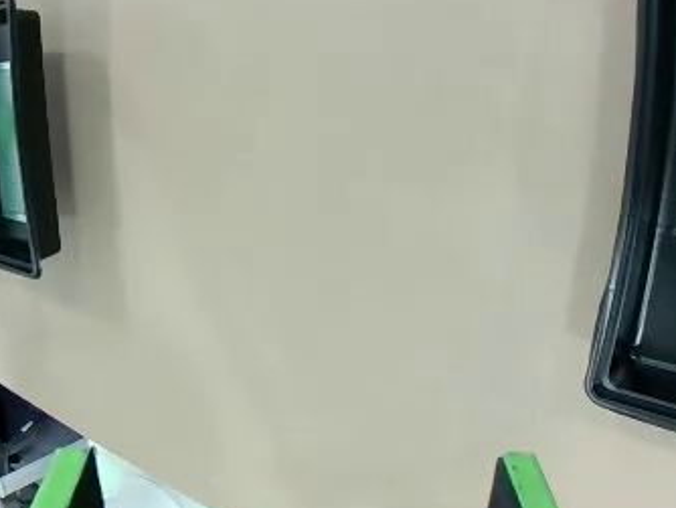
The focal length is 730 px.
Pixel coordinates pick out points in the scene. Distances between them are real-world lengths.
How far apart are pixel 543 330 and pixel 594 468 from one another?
0.236 ft

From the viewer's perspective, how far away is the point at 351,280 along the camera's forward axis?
1.249 feet

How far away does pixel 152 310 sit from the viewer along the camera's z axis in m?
0.482

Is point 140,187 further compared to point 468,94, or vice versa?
point 140,187

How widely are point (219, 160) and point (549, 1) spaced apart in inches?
8.33

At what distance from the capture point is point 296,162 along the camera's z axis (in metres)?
0.384

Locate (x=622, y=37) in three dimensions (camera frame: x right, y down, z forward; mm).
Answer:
(118, -89, 274)

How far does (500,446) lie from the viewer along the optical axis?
1.142ft

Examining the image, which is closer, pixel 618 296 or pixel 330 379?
pixel 618 296

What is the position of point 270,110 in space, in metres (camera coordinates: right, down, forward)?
(-0.036, -0.078, 0.386)

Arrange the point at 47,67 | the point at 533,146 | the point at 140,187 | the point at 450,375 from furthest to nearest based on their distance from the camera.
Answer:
the point at 47,67, the point at 140,187, the point at 450,375, the point at 533,146

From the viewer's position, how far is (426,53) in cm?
32.8

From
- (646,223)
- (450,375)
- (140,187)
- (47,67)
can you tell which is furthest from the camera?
(47,67)

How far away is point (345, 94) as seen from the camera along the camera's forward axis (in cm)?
35.7

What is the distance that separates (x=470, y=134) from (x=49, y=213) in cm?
31.8

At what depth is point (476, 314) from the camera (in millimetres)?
342

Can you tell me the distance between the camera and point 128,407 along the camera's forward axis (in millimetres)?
524

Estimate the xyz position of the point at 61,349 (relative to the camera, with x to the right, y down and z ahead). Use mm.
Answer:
(-226, 78, 562)

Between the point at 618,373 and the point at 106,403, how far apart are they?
15.80 inches

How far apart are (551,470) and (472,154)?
15.7cm

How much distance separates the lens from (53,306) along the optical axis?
1.824 ft

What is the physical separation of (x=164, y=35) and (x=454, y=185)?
207mm

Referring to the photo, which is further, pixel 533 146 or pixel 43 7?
pixel 43 7
